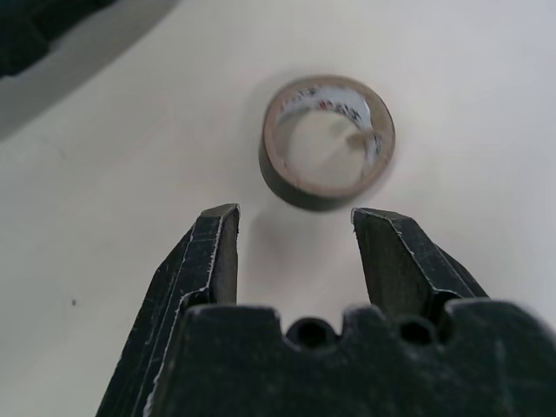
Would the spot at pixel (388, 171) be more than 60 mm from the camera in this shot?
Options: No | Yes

Yes

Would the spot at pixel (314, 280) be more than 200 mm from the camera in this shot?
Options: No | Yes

No

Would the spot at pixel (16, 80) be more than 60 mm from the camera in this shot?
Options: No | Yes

Yes

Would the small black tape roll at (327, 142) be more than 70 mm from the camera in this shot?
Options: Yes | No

Yes

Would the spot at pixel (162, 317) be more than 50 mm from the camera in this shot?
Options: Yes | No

Yes

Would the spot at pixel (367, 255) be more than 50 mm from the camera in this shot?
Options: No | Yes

Yes

